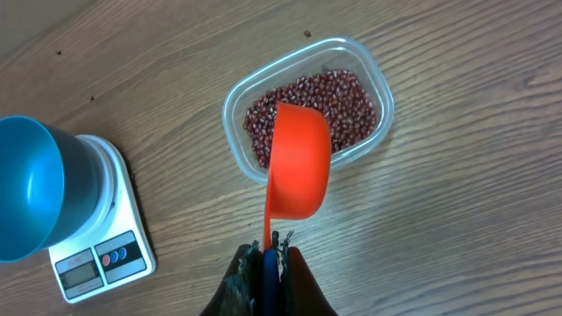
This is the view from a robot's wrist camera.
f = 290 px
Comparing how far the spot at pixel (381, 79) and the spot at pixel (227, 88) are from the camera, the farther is the spot at pixel (227, 88).
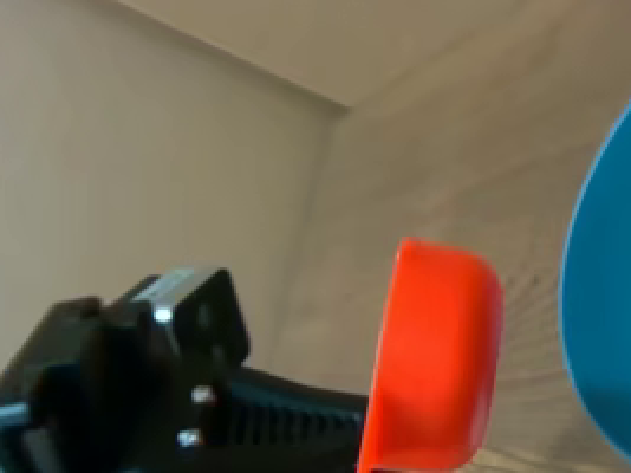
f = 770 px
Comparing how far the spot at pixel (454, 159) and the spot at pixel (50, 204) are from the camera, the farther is the spot at pixel (50, 204).
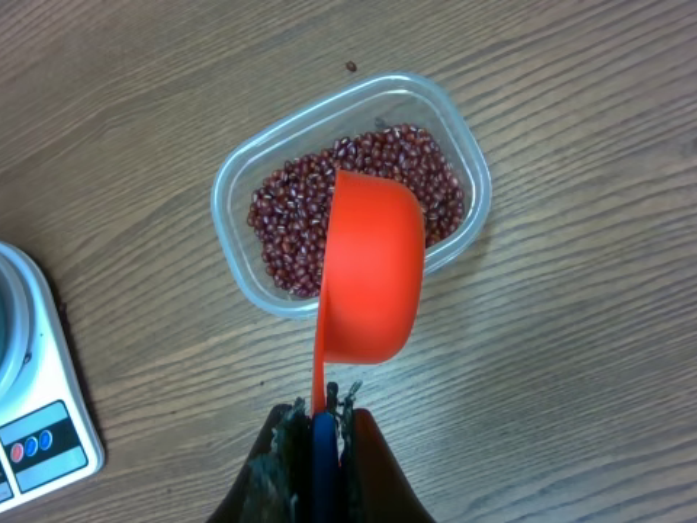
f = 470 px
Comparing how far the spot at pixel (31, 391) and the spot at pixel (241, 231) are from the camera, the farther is the spot at pixel (31, 391).
